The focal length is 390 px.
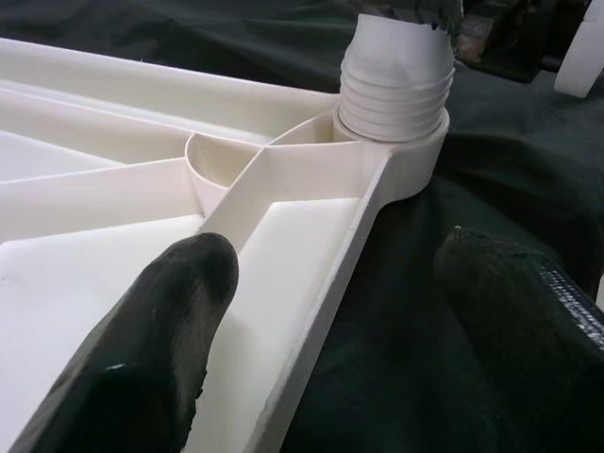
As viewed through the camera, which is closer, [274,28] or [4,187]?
[4,187]

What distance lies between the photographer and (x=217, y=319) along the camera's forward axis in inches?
3.42

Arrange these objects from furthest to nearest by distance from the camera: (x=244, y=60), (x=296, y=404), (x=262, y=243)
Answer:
(x=244, y=60)
(x=262, y=243)
(x=296, y=404)

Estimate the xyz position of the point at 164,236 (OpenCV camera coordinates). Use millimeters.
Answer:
(-62, 4, 167)

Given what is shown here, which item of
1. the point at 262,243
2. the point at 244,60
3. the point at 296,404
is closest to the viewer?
the point at 296,404

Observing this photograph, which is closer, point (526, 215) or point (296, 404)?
point (296, 404)

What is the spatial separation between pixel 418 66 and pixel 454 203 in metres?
0.07

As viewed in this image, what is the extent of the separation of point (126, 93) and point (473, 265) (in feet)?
0.73

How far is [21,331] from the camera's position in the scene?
0.14m

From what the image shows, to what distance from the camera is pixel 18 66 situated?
25.2cm

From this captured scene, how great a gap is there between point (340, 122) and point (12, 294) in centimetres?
15.4

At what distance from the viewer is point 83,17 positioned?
1.099 ft

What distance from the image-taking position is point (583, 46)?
133mm

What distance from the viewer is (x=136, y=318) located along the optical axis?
0.201 feet

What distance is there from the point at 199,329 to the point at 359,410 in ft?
0.23

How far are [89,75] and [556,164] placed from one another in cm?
27.2

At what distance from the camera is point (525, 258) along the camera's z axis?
72mm

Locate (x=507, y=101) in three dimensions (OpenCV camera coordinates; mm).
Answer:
(125, -78, 233)

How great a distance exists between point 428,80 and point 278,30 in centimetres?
21.1

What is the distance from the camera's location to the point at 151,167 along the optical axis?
159mm

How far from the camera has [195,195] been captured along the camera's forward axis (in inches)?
6.65

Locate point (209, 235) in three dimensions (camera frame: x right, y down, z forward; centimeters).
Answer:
(-2.3, 0.2, 9.4)

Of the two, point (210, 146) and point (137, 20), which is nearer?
point (210, 146)
